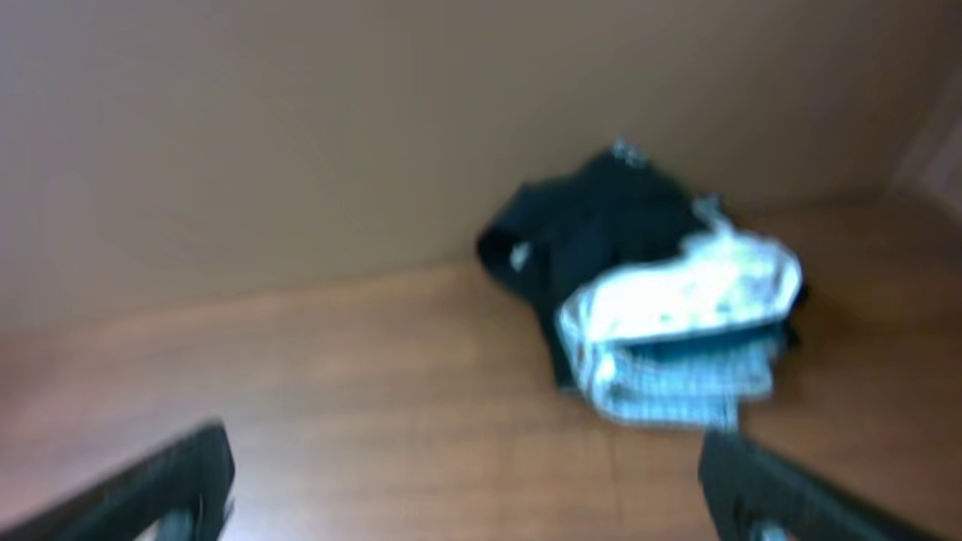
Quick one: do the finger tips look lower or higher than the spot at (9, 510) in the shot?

Higher.

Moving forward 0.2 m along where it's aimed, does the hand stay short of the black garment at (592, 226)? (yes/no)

Yes.

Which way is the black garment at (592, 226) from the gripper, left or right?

Right.

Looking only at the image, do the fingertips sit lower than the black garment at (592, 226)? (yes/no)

Yes.

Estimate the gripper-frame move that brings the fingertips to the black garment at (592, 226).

0.111 m right; 0.088 m down; 0.380 m forward.

